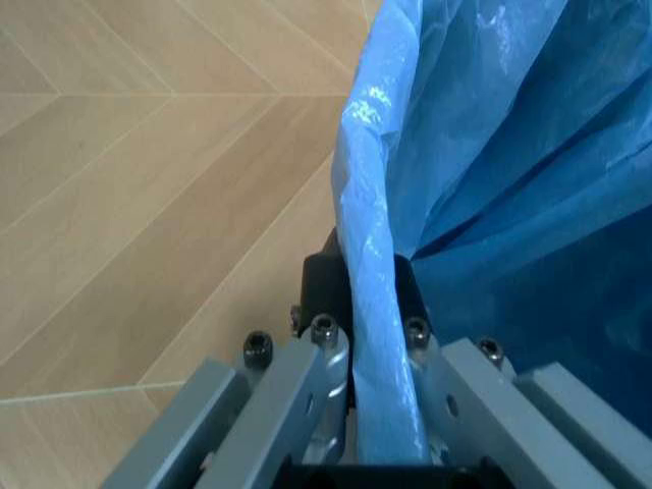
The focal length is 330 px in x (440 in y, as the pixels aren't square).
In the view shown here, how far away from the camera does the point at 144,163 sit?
0.543 m

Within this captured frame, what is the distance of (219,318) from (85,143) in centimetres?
33.9

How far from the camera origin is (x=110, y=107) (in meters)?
0.581

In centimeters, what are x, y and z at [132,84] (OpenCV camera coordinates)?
(-35.4, -22.9, 60.7)

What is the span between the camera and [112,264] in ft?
1.537

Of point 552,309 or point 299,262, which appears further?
point 299,262

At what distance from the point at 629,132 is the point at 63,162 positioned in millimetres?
681

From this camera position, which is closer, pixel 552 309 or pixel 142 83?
pixel 552 309

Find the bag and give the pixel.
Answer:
[489,153]

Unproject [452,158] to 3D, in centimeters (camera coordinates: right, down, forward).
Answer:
(6.9, -3.5, 17.3)

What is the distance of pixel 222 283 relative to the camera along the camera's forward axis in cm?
47.9

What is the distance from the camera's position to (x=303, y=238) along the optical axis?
523 millimetres

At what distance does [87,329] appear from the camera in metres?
0.430

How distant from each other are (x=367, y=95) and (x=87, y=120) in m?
0.645

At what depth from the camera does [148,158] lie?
54.7 cm

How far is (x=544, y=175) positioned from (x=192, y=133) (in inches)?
21.47

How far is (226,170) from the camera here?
1.824 ft

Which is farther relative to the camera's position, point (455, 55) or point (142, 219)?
point (142, 219)
